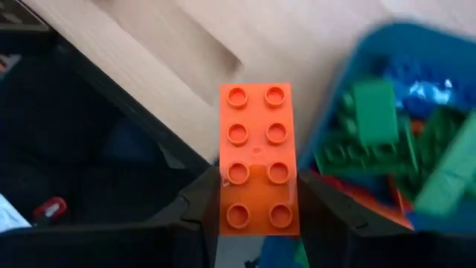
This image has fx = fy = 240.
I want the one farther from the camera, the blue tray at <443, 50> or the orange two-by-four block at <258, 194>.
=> blue tray
